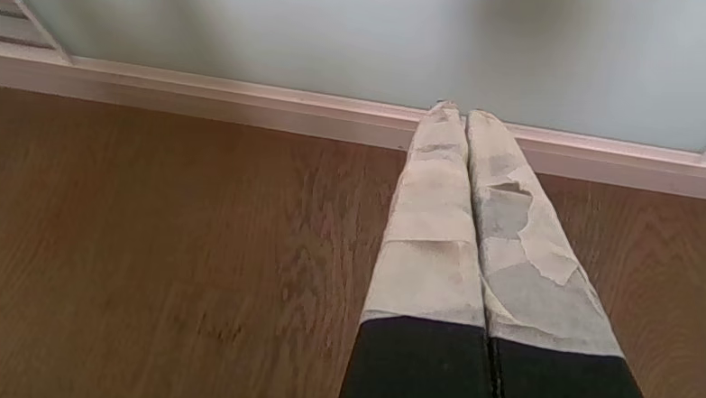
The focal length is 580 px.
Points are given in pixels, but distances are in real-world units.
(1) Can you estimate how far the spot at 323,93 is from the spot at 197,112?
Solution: The distance is about 7.8 in.
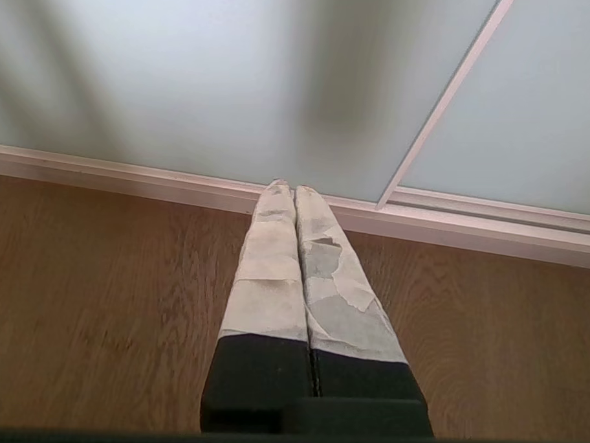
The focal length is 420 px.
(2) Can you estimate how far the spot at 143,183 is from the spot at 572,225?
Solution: The distance is about 30.0 in.
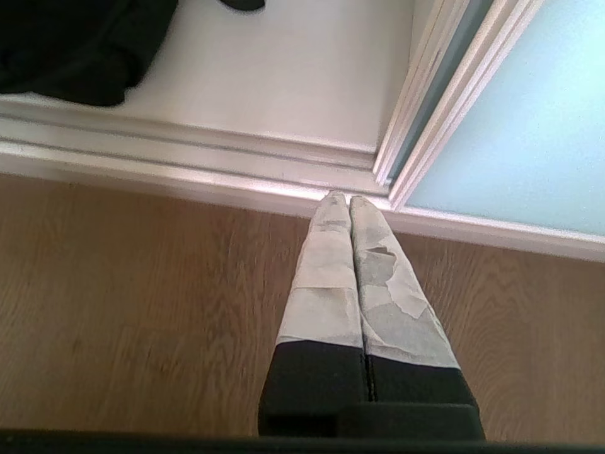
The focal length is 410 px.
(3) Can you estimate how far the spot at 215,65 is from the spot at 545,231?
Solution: The distance is about 24.2 in.
